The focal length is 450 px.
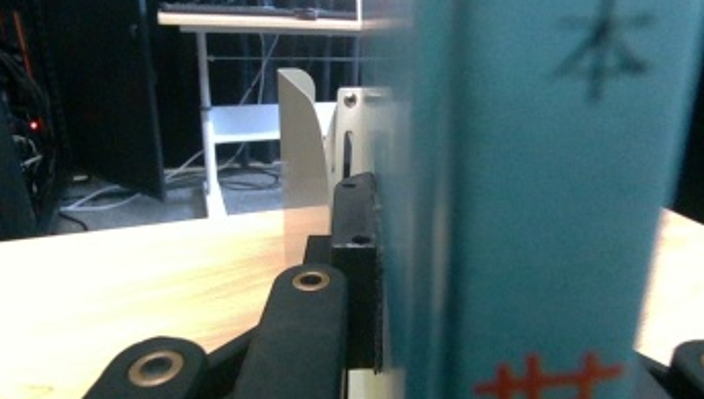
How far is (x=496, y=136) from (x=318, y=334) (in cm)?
4.2

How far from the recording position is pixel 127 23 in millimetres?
1353

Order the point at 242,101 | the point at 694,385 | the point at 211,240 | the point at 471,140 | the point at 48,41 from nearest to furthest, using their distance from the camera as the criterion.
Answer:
1. the point at 471,140
2. the point at 694,385
3. the point at 211,240
4. the point at 48,41
5. the point at 242,101

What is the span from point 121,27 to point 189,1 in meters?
0.316

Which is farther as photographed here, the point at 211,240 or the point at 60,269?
the point at 211,240

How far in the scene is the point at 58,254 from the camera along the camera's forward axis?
0.381m

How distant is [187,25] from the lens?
1.248 metres

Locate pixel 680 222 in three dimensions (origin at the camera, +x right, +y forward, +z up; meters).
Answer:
(0.381, 0.509, -0.026)

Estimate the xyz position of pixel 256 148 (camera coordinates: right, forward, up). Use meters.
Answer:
(-0.455, 2.133, 0.246)

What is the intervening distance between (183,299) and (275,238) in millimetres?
113

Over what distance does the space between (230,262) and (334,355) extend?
34.0 cm

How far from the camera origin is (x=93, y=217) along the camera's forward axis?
66.83 inches

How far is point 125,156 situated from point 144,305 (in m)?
1.450

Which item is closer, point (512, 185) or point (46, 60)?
point (512, 185)

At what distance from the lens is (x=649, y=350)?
31.3 centimetres

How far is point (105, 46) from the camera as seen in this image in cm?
144.3

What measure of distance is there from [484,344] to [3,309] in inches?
15.01

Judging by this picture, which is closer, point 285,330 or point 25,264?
point 285,330

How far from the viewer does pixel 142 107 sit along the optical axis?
1451 millimetres

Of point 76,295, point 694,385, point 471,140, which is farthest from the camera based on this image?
point 76,295

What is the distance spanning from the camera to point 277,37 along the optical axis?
1.870m

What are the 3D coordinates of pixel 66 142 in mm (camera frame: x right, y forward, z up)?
(-1126, 1746, 226)

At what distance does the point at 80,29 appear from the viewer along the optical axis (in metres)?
1.484
